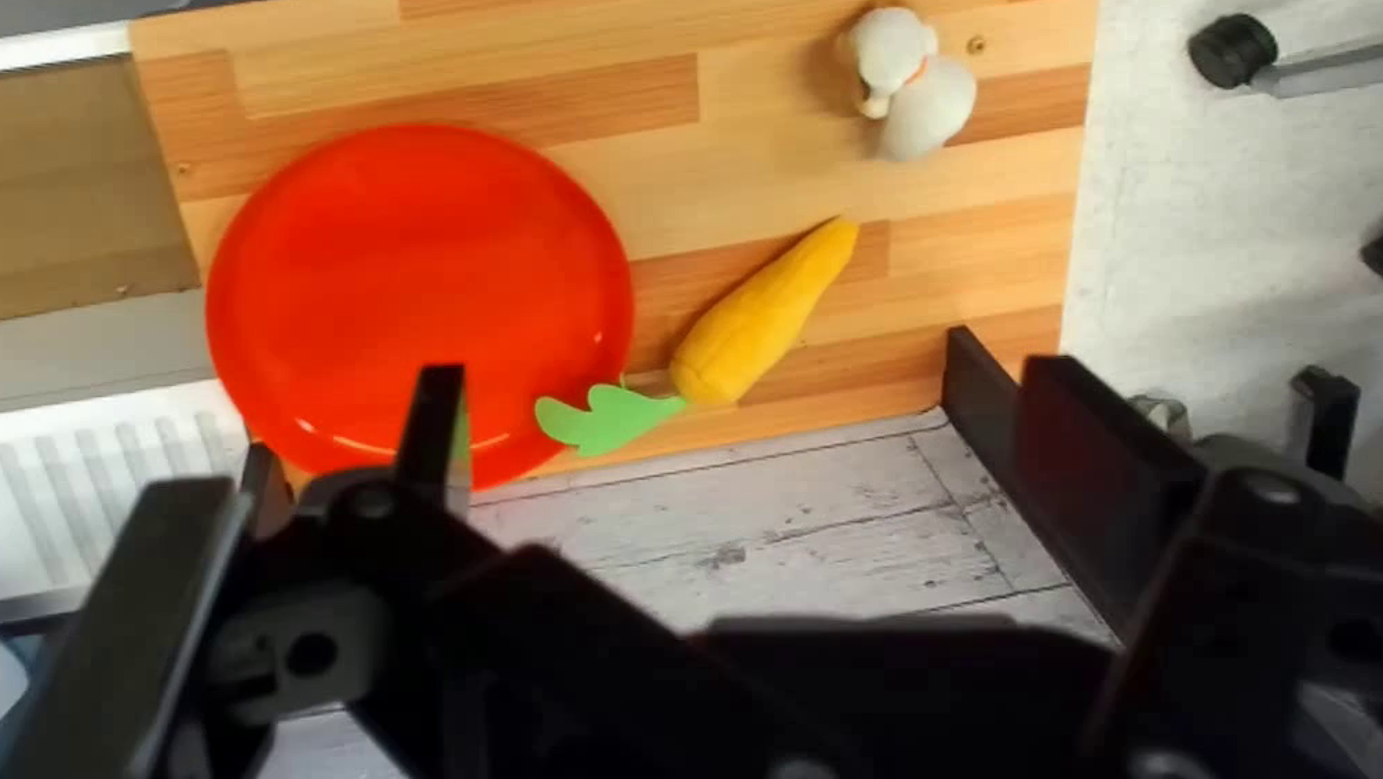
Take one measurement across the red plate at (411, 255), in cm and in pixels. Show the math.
Actual span: about 19.0 cm
Edge pixels: (205, 288), (634, 316)
Apparent span = sqrt((634 - 205)^2 + (316 - 288)^2) = 430 px
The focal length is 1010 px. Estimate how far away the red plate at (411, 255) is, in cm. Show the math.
Distance = focal length * actual span / apparent span = 1010 * 19.0 / 430 = 44.6 cm
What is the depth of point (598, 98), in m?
0.43
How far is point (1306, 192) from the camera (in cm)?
114.3
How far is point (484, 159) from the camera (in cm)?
42.8
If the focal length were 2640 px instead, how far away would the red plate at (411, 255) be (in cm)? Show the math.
Distance = focal length * actual span / apparent span = 2640 * 19.0 / 430 = 116.7 cm
